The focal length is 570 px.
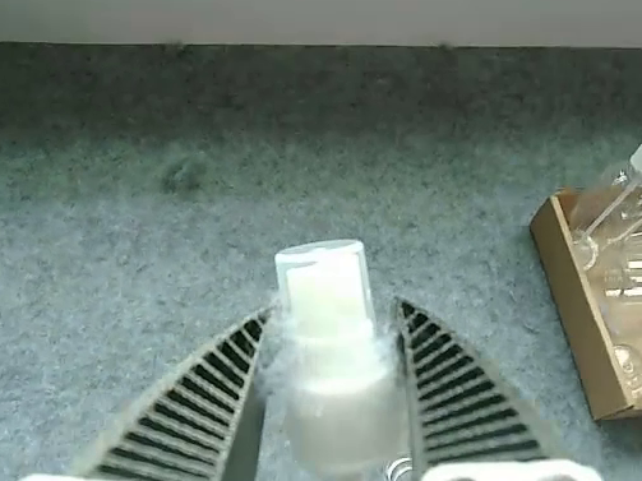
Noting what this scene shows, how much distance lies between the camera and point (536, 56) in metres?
0.549

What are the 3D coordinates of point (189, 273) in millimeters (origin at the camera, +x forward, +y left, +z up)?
(405, 93, -23)

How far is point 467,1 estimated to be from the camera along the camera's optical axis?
49.6cm

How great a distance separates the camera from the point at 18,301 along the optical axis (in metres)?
0.382

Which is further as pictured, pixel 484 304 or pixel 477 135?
pixel 477 135

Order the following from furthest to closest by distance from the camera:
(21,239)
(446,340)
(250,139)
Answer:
(250,139), (21,239), (446,340)

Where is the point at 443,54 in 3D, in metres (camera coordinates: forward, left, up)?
(0.539, -0.114, 0.174)

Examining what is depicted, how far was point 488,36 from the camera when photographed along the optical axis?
1.741ft

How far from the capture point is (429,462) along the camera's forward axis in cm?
8.8

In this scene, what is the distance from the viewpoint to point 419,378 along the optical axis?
107 mm

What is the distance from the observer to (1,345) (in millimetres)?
367

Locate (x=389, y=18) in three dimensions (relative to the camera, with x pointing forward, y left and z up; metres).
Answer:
(0.501, -0.060, 0.193)

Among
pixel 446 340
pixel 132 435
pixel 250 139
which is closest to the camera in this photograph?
pixel 132 435

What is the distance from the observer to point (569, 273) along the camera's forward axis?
0.393 m

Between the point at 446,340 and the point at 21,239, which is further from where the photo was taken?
the point at 21,239

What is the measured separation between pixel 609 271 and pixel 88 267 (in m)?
0.381

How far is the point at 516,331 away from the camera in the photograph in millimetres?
411

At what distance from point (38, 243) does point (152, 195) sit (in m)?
0.084

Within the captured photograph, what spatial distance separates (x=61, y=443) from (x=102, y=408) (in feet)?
0.093

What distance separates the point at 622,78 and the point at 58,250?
51.4cm

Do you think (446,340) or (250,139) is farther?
(250,139)

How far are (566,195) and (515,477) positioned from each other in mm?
380

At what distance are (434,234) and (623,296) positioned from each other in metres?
0.145
